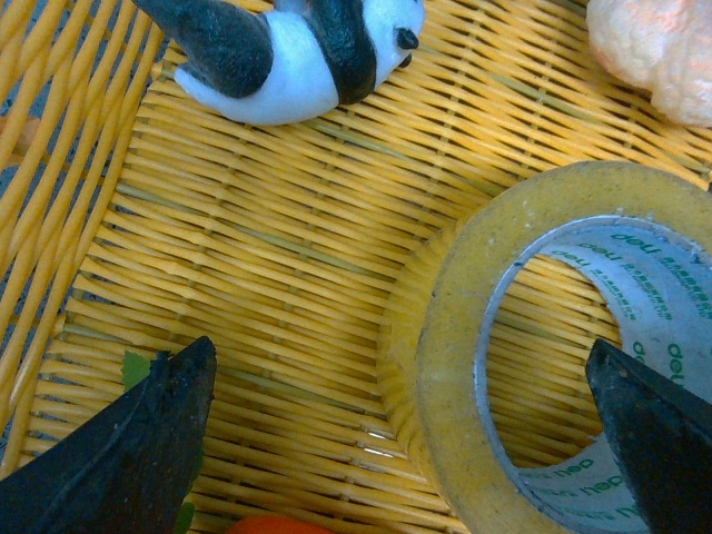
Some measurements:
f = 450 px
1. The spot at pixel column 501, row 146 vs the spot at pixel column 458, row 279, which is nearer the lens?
the spot at pixel column 458, row 279
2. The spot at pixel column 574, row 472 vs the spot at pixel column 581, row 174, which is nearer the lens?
the spot at pixel column 581, row 174
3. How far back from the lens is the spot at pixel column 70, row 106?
approximately 4.9 inches
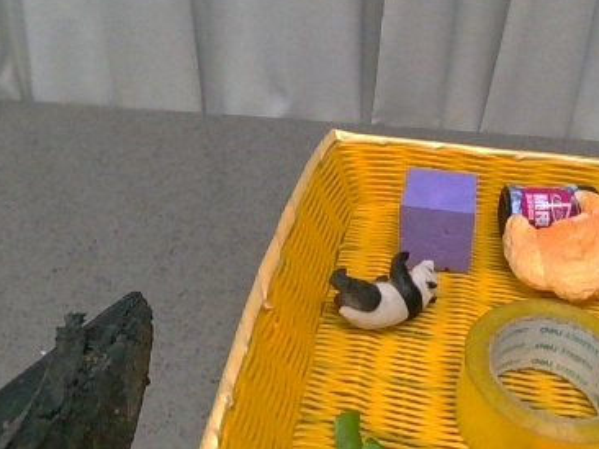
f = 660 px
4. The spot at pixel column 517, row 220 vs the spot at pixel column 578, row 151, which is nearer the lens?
the spot at pixel column 517, row 220
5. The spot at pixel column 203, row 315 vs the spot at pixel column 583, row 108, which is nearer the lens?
the spot at pixel column 203, row 315
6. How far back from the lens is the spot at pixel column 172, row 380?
approximately 17.5 inches
